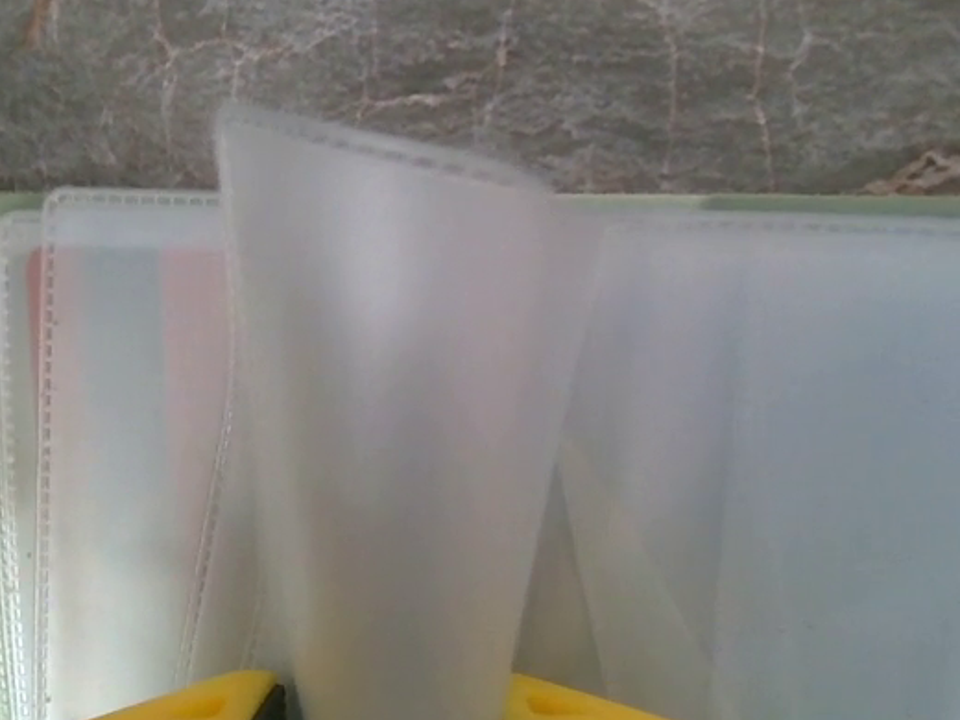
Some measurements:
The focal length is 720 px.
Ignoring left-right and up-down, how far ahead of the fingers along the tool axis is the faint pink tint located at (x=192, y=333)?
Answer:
Still 0.021 m.
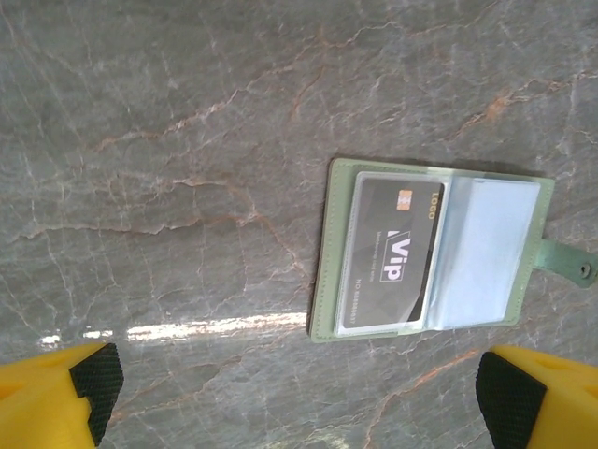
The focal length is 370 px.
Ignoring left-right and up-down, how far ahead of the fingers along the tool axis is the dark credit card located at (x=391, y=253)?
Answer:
Still 0.111 m.
